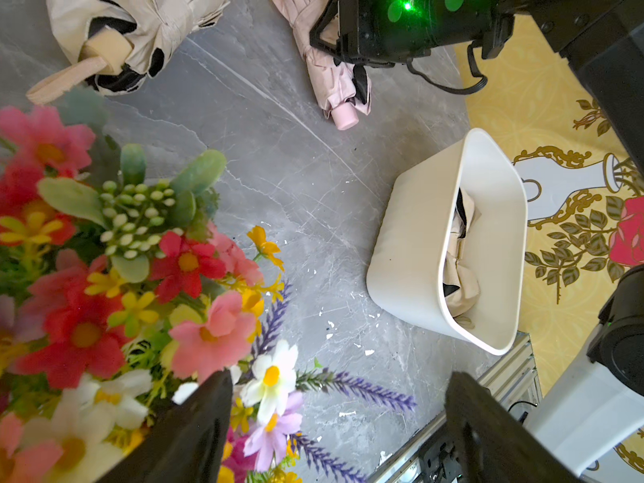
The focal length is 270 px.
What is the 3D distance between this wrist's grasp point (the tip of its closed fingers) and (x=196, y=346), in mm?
54

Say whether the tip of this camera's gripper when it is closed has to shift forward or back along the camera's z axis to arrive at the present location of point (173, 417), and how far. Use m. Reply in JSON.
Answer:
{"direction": "back", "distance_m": 0.019}

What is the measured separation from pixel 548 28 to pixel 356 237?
27.2 cm

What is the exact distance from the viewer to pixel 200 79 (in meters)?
0.299

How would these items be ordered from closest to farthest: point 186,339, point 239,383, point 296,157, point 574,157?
point 186,339 < point 239,383 < point 296,157 < point 574,157

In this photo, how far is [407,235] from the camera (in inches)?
12.79

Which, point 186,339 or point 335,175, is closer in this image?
point 186,339

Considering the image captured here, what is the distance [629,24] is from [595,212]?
498 mm

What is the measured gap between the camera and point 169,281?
0.381ft

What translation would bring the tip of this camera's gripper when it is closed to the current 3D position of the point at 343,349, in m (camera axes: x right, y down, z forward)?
(0.024, 0.085, 0.259)

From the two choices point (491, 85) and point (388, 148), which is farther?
point (491, 85)

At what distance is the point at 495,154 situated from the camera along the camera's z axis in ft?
1.192

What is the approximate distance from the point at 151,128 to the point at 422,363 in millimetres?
463

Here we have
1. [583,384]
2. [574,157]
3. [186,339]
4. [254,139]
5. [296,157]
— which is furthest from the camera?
[574,157]

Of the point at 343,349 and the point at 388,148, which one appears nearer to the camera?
the point at 343,349

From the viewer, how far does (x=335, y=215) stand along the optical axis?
14.62 inches

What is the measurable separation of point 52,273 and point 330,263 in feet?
0.914

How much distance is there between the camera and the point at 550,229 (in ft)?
1.801

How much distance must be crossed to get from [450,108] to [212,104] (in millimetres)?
480

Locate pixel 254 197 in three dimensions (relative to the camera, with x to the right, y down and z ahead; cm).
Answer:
(-7.7, -4.9, 31.6)

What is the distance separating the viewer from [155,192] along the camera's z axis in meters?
0.119

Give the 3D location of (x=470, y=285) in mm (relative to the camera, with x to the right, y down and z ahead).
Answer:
(213, 59, 375)

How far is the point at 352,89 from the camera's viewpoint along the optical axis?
13.55 inches

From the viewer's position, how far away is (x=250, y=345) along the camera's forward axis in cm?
11.8

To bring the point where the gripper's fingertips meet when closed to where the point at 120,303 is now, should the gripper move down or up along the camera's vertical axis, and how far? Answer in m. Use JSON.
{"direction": "up", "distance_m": 0.027}

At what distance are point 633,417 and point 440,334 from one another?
269mm

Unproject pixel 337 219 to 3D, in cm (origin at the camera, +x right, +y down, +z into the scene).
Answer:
(2.3, -2.9, 37.3)
